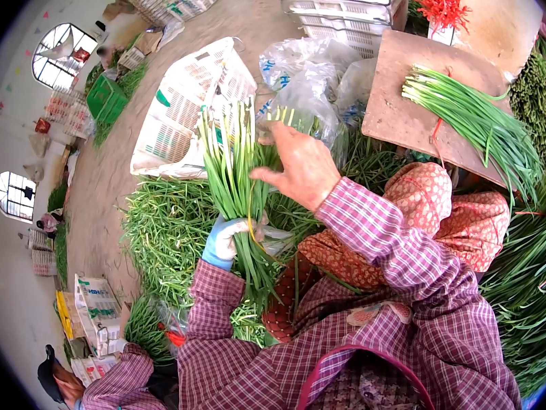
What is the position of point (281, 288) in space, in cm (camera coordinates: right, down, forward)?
(1.9, 20.4, 48.5)

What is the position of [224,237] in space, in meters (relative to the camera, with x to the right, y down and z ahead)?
(-0.080, 0.053, 0.332)

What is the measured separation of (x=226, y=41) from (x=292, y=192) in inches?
34.26

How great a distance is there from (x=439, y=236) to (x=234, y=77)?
952 mm

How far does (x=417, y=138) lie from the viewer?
34.1 cm

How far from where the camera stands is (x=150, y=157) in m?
0.88

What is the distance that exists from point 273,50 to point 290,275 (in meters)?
0.91

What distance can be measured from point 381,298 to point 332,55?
91.2 centimetres

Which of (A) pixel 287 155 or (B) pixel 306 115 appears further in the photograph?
(B) pixel 306 115

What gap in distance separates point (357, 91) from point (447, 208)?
0.51 metres

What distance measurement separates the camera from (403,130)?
35.6cm

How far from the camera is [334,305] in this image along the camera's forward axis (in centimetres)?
37.4

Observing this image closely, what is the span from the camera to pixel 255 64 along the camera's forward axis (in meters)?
1.04

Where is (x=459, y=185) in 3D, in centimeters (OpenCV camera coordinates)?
(70.5, -6.9, 55.6)

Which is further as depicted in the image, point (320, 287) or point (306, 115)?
point (306, 115)

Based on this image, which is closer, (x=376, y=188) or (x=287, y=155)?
(x=287, y=155)

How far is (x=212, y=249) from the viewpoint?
1.138 feet

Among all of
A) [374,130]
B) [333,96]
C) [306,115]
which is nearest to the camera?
[374,130]

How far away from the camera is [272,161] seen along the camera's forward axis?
29.3 centimetres

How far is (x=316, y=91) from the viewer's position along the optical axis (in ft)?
1.44

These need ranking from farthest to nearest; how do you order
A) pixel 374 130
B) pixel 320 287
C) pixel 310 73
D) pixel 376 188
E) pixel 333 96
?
pixel 333 96 → pixel 376 188 → pixel 310 73 → pixel 320 287 → pixel 374 130

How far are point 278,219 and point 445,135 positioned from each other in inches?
24.85

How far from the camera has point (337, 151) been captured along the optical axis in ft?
2.27
